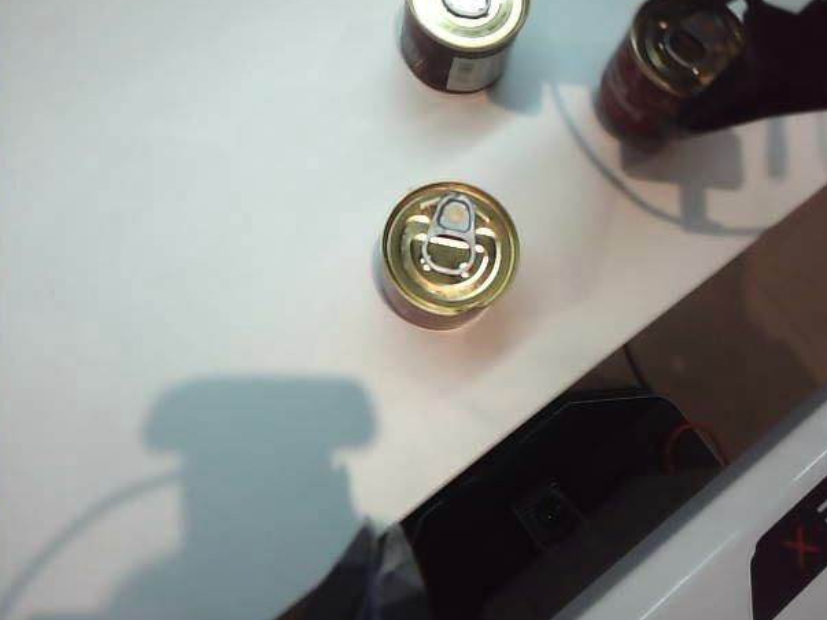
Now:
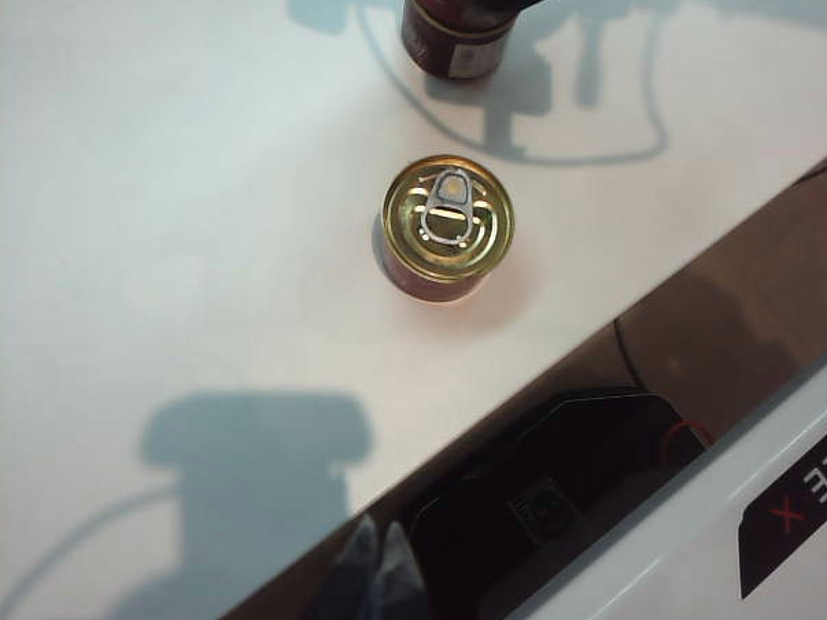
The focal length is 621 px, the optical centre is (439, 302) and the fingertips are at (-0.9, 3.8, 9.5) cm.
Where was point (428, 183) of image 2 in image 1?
[430, 210]
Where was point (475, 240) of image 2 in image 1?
[478, 269]
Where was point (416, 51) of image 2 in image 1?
[413, 61]
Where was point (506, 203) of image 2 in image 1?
[511, 230]
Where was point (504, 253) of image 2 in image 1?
[508, 283]
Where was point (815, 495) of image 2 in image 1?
out of view
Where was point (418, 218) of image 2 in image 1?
[419, 248]
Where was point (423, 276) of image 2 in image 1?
[424, 308]
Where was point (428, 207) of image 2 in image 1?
[429, 236]
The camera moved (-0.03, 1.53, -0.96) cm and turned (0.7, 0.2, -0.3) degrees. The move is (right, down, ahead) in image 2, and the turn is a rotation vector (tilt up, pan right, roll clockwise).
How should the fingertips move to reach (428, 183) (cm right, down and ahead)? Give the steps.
In image 1: (430, 210)
Lens distortion: small
Corrected for the turn = (430, 210) rotated by (-0.7, -0.2, 0.3) degrees = (428, 218)
Parallax in y = 218 - 183 = 35 px
Pixels from centre = 218 - 302 = -84 px
Depth = (focal length * move down - pixels from centre * move ahead) / parallax = (621 * 1.53 - (-84) * (-0.96)) / 35 = (950.13 - 80.64) / 35 = 869.49 / 35 = 24.8 cm
Right of the camera = (x - centre x) * depth / focal length = (428 - 439) * 24.8 / 621 = -0.4 cm
Down from the camera = (y - centre y) * depth / focal length = (183 - 302) * 24.8 / 621 = -4.8 cm
Offset = (right, down, depth) - fingertips = (-0.4, -4.8, 24.8) - (-0.9, 3.8, 9.5) = (0.5, -8.6, 15.3) cm
Between the fingers? no
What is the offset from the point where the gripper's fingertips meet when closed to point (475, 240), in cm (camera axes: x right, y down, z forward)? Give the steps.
In image 1: (478, 269)
Lens distortion: small
Corrected for the turn = (478, 269) rotated by (-0.7, -0.2, 0.3) degrees = (476, 277)
Parallax in y = 277 - 240 = 37 px
Pixels from centre = 277 - 302 = -25 px
Depth = (focal length * move down - pixels from centre * move ahead) / parallax = (621 * 1.53 - (-25) * (-0.96)) / 37 = (950.13 - 24) / 37 = 926.13 / 37 = 25.0 cm
Right of the camera = (x - centre x) * depth / focal length = (475 - 439) * 25.0 / 621 = 1.4 cm
Down from the camera = (y - centre y) * depth / focal length = (240 - 302) * 25.0 / 621 = -2.5 cm
Offset = (right, down, depth) - fingertips = (1.4, -2.5, 25.0) - (-0.9, 3.8, 9.5) = (2.3, -6.3, 15.5) cm
Between the fingers? no
